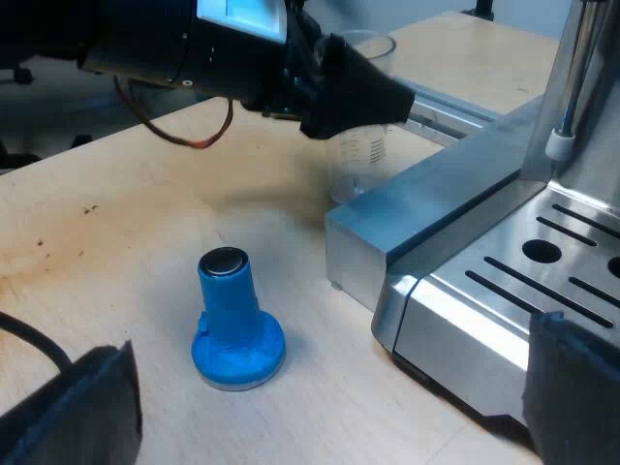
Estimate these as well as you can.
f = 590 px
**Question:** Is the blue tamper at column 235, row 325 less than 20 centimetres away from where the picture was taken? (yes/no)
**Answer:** No

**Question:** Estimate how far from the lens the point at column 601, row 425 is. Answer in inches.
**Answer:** 3.3 inches.

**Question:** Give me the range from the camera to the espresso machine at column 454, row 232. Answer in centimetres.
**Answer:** 32.5 centimetres or so.

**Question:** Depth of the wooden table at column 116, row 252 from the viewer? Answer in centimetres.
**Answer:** Its depth is about 40.7 centimetres.

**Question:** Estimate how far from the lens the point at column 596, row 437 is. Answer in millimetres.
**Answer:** 86 millimetres, roughly.

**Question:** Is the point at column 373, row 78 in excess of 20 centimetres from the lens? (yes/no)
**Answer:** Yes

